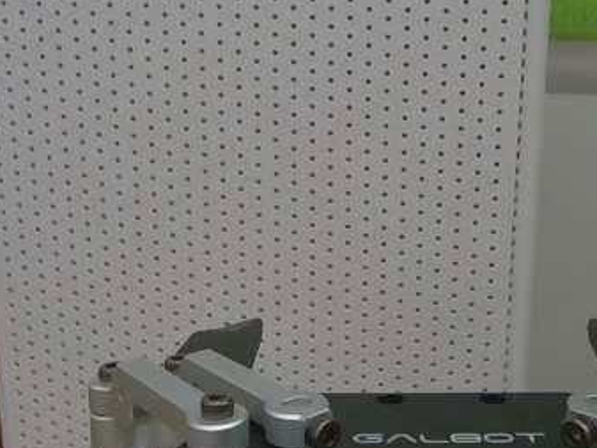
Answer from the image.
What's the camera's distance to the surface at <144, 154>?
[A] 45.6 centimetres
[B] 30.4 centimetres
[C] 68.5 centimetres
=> [C]
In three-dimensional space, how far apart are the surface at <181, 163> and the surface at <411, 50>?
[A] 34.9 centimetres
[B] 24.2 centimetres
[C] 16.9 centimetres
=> [B]
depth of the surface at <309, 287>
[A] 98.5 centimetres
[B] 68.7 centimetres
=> [B]
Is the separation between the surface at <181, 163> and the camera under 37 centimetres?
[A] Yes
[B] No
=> [B]
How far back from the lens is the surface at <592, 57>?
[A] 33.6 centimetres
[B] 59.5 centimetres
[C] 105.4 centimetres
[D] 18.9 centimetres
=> [C]
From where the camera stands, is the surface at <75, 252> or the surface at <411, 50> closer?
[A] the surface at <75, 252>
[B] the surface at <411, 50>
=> [B]
